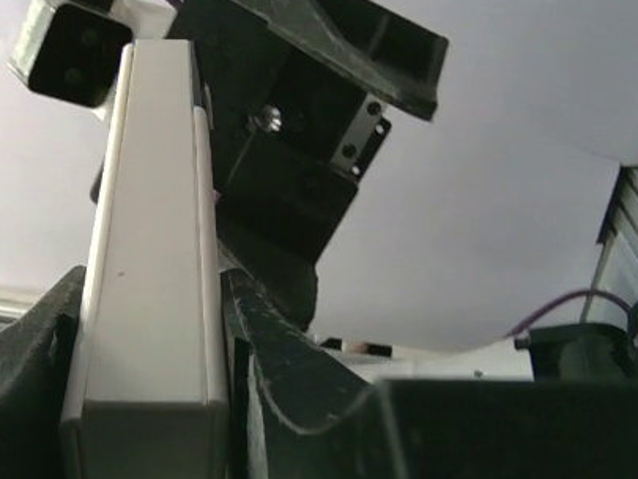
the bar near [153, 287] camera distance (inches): 4.7
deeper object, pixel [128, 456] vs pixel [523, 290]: pixel [523, 290]
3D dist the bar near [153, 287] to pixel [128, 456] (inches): 1.2
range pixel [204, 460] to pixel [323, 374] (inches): 1.2
